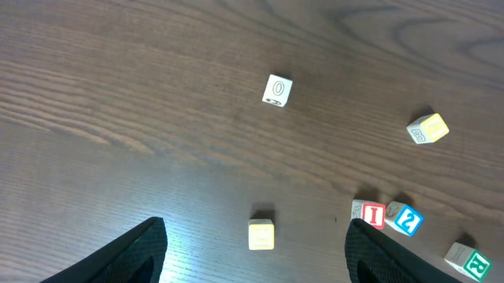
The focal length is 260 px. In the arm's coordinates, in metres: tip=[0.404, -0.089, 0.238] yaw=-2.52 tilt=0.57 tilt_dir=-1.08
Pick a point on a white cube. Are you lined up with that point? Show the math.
White cube: pixel (465, 258)
Where the gripper would land: (237, 187)
Offset right in the picture: about 0.290 m
Offset up in the picture: about -0.087 m
Picture right, in the arm's axes = (cos(yaw), sin(yaw)) = (cos(-2.52), sin(-2.52)) = (-0.813, -0.582)
Picture up, in the arm's axes = (-sin(yaw), cos(yaw)) = (0.582, -0.813)
Move = offset right * picture right + offset up * picture up = 0.290 * (-0.813, -0.582) + (-0.087) * (0.582, -0.813) = (-0.286, -0.098) m
Target = tip + move = (0.404, -0.089) + (-0.286, -0.098) = (0.118, -0.187) m
Distance to move = sqrt((-0.286)^2 + (-0.098)^2) = 0.302 m
Lined up (within 0.02 m)? 0.302 >= 0.02, so no
